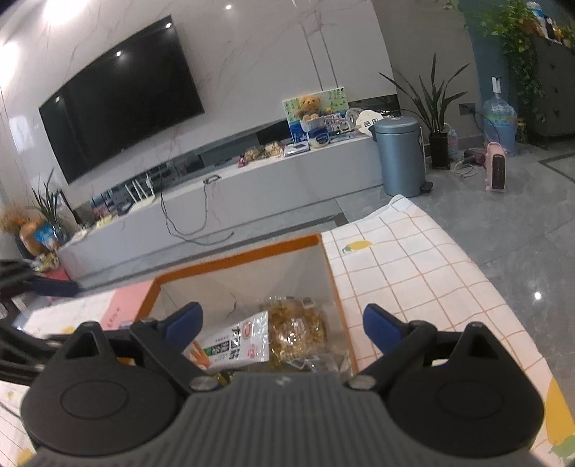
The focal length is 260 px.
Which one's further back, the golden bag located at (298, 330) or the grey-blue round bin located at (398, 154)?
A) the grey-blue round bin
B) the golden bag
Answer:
A
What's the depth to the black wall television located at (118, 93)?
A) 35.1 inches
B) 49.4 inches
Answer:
B
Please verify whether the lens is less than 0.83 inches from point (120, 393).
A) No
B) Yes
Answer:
A
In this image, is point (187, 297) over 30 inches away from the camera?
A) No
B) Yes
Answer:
A
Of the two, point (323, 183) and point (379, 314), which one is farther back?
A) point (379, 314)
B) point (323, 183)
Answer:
B
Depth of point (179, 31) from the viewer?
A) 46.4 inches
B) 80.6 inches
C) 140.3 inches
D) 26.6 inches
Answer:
A
